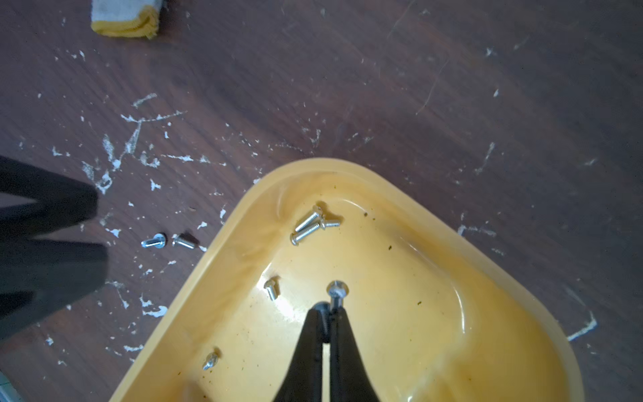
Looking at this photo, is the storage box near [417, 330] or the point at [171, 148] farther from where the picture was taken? the point at [171, 148]
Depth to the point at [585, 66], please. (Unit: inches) That's 5.5 in.
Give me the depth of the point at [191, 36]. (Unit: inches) The camera is 7.3 in from the point at [191, 36].
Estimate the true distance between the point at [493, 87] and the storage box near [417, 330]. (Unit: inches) My estimate is 6.3 in.
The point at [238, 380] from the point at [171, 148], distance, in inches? My estimate is 7.2 in.
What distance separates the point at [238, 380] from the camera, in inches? It's 7.0 in away.
